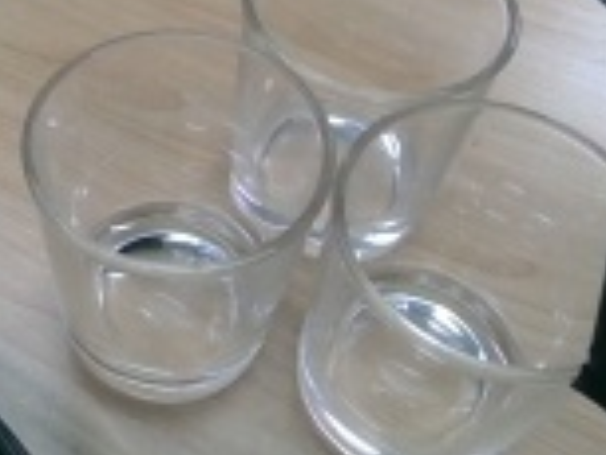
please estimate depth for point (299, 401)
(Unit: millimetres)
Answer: Point (299, 401) sits about 261 millimetres away.
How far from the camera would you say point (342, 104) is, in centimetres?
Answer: Point (342, 104) sits about 21.6 centimetres away.
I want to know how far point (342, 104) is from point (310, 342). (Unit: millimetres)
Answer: Somewhere around 66 millimetres.
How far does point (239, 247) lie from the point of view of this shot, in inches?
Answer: Somewhere near 11.0 inches.
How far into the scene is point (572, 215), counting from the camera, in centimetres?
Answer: The camera is 22.9 centimetres from point (572, 215).
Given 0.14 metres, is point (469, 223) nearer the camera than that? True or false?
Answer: False
